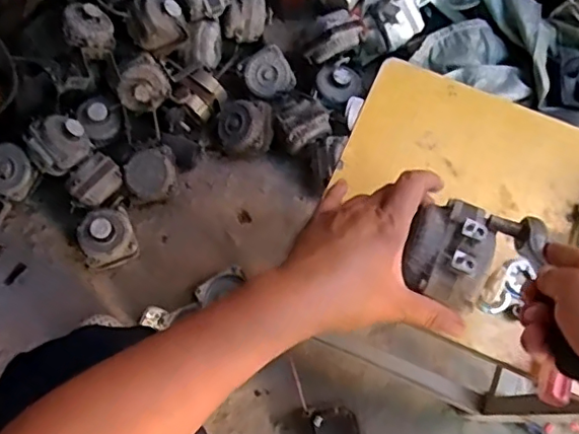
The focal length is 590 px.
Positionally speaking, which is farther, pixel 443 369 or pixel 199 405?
pixel 443 369

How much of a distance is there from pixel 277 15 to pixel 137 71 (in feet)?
0.93

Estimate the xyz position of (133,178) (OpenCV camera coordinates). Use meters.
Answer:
(-0.244, -0.059, 0.900)

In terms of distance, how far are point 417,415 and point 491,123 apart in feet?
1.67

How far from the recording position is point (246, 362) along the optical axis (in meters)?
0.37

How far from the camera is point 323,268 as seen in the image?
1.276 ft

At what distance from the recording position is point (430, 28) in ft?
3.37

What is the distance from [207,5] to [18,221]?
0.47 meters

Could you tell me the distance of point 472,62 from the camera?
1008 mm

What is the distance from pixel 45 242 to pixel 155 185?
0.663ft

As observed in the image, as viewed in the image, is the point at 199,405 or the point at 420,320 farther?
the point at 420,320

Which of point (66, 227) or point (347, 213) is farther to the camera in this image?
point (66, 227)

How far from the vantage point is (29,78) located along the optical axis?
0.89 metres

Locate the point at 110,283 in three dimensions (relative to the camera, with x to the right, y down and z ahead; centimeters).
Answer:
(-29.2, 10.8, 93.6)

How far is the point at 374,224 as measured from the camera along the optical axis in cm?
40.8

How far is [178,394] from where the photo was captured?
1.173 feet

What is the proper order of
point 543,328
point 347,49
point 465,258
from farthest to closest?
1. point 347,49
2. point 465,258
3. point 543,328

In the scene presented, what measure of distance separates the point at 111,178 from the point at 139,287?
0.19 metres

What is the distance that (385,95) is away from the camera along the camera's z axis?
1.792 ft

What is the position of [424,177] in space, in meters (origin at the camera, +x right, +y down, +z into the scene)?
(0.096, -0.028, 0.427)

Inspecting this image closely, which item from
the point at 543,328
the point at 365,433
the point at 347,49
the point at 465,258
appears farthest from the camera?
the point at 347,49

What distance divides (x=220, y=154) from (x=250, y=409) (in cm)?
42.2

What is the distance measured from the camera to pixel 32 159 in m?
0.88
